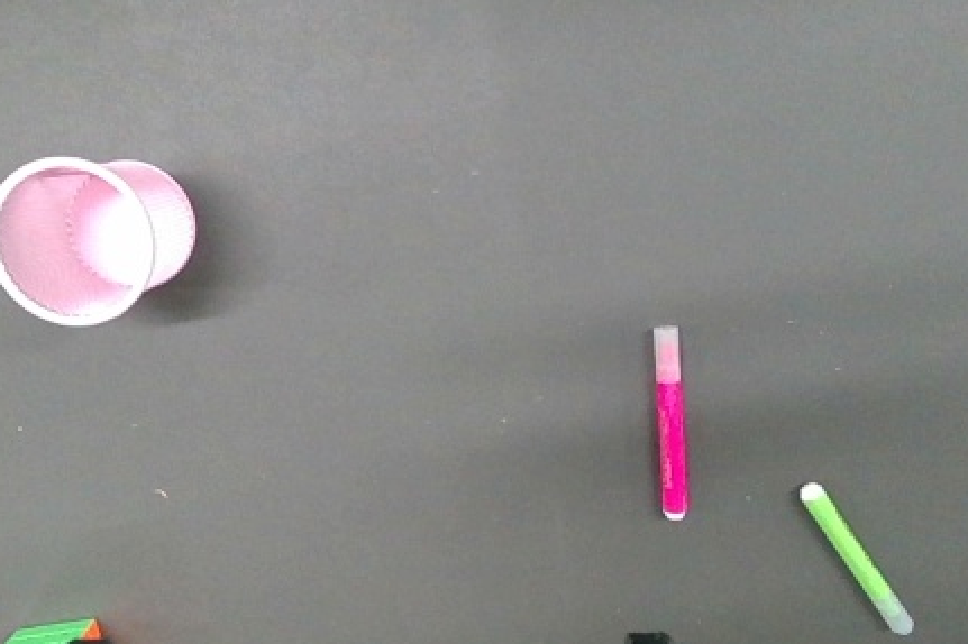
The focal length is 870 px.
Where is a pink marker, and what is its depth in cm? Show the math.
Position in the image: (672, 425)
Endpoints: (665, 326), (675, 518)
Apparent size = √((675 - 665)² + (518 - 326)²) = 192 px
Real size ≈ 13.3 cm
Depth = focal length · real size / apparent size = 870 · 13.3 / 192 = 60.3 cm
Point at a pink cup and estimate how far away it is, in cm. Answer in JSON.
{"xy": [86, 241], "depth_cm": 54.9}
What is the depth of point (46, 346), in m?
0.579
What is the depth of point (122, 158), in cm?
54.7
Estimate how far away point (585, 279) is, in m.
0.561
